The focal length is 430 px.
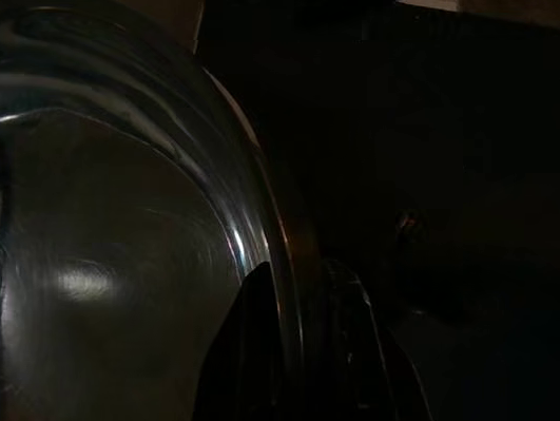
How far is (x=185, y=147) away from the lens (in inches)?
4.54

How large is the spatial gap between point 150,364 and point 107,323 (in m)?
0.019

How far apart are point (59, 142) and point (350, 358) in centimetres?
11.7

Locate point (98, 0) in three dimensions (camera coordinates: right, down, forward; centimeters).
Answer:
(-4.3, -5.0, 10.1)

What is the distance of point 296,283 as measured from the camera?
0.079 meters

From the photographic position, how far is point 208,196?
11.8cm

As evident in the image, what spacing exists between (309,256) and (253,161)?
0.069ft

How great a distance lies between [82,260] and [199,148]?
0.057m

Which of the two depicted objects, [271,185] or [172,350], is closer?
[271,185]

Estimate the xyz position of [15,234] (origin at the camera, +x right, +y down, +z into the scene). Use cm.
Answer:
(-9.1, 0.8, 14.4)

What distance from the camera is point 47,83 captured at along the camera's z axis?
131 mm

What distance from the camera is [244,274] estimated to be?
0.113 meters

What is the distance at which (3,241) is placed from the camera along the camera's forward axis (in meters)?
0.145

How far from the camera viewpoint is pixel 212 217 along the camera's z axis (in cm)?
11.8

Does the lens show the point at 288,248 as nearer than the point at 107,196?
Yes

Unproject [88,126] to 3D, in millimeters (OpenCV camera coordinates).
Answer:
(-61, -27, 135)

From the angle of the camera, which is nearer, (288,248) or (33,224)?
(288,248)

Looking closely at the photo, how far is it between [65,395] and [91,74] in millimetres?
100

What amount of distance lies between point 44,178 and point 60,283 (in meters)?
0.035

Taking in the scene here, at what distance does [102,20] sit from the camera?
0.337ft

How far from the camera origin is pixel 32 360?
0.138 metres
